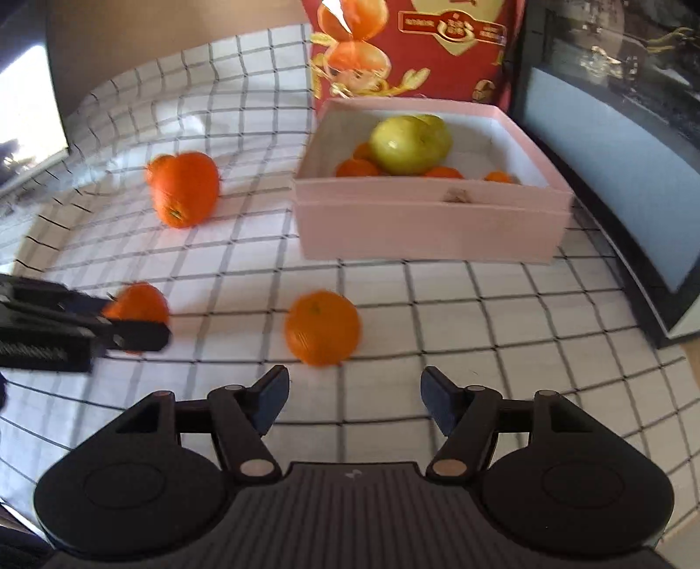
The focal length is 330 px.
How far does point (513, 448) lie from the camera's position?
0.14 metres

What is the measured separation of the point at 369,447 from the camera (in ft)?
0.50

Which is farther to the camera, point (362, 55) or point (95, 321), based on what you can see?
point (362, 55)

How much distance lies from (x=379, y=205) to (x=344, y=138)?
191 millimetres

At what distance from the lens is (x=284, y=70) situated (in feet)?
1.26

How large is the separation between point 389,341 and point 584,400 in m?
0.13

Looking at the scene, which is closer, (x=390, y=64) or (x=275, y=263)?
(x=275, y=263)

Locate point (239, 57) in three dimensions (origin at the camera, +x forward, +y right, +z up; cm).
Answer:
(36.1, -16.7, 34.8)

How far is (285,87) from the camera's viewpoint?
403mm

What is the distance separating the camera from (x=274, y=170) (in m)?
0.35

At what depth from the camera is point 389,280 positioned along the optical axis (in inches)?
8.93

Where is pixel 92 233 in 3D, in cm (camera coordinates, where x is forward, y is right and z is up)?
(30.8, -33.1, 7.8)

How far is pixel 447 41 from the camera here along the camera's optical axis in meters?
0.26

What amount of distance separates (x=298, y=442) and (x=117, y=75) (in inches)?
23.77

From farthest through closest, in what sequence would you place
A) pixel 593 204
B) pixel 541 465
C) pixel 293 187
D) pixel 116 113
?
pixel 116 113 → pixel 593 204 → pixel 293 187 → pixel 541 465

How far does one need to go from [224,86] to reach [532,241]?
1.499 ft

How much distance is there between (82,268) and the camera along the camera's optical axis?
0.873 feet

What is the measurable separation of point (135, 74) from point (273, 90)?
0.25 metres

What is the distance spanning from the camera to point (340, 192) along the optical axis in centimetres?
19.9

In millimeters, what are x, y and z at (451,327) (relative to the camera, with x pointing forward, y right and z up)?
(199, 61, -20)

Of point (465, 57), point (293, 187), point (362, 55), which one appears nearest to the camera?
point (293, 187)

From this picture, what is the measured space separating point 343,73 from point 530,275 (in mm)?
305

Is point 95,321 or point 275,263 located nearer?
point 95,321
